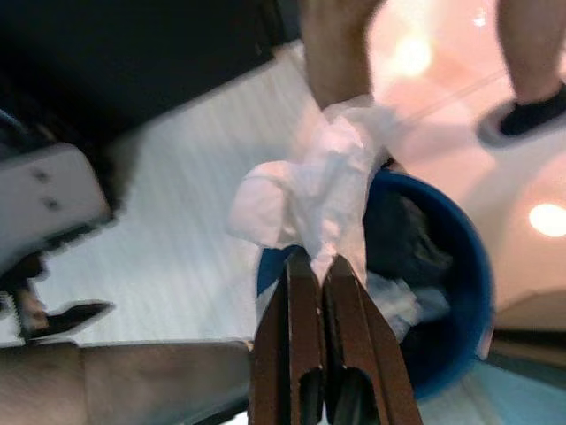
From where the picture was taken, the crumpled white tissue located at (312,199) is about 4.4 inches away.
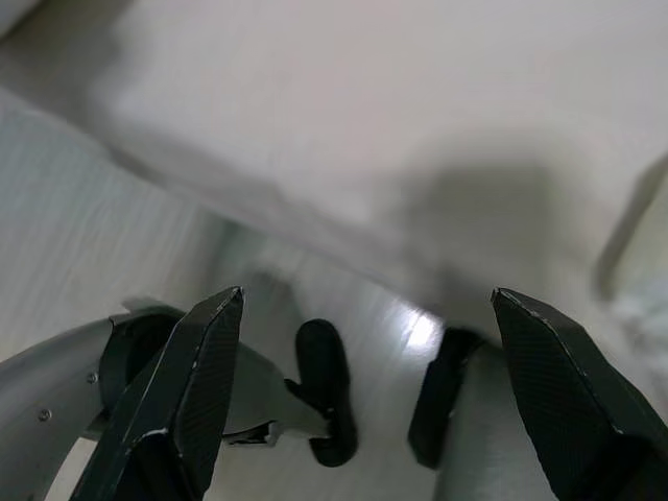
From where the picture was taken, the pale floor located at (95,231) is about 28.3 inches away.
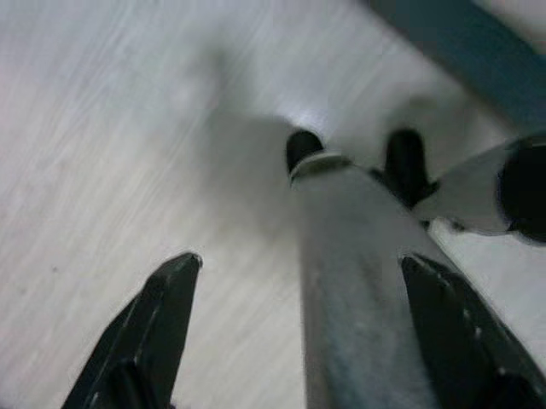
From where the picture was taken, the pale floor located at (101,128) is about 21.0 inches away.
